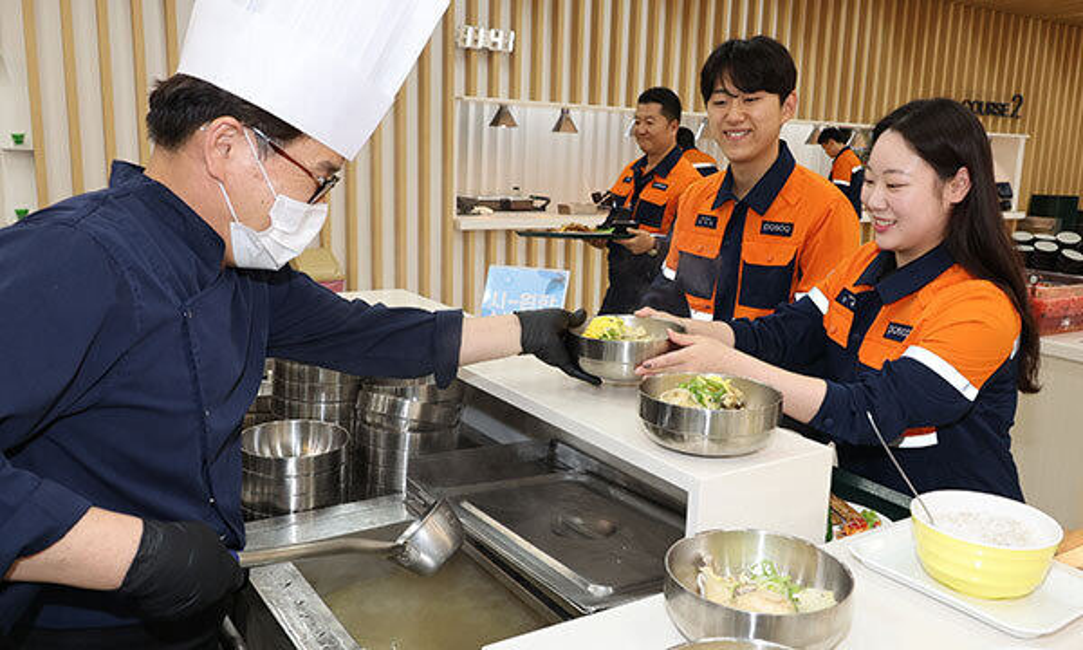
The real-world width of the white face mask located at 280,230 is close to 15 cm.
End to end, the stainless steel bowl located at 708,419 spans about 20 cm.
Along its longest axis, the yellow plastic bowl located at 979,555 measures 18 cm.
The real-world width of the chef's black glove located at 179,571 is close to 12 cm.
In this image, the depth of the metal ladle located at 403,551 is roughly 190 cm.
